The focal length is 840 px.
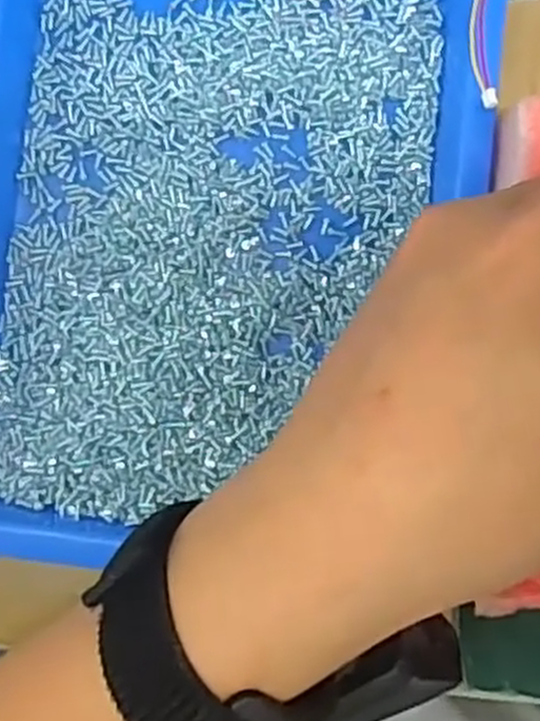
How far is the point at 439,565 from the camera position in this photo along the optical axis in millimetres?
178

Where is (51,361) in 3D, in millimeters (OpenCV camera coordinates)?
(-76, 0, 292)

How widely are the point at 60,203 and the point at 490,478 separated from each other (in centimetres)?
18.2

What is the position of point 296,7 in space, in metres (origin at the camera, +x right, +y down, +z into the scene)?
(0.009, -0.123, 0.283)

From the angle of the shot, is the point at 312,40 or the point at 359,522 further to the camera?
the point at 312,40

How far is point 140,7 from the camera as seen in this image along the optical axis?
0.935 feet

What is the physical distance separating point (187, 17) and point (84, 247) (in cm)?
8.9

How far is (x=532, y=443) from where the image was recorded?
0.176 meters

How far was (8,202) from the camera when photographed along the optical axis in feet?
0.942

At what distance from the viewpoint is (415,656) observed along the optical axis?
0.752 feet

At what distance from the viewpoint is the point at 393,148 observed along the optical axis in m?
0.285

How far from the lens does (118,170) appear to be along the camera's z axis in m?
0.289

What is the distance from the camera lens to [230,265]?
289 millimetres

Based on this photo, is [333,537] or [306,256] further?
[306,256]

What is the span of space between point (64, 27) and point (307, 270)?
122mm

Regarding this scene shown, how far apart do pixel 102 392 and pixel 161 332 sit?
0.093 feet

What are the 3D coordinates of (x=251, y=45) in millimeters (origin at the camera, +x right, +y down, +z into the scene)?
(-6, -109, 283)

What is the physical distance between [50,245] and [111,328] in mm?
38

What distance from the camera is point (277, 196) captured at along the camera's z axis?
0.288 m

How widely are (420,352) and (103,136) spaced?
159 mm

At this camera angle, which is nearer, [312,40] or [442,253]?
[442,253]
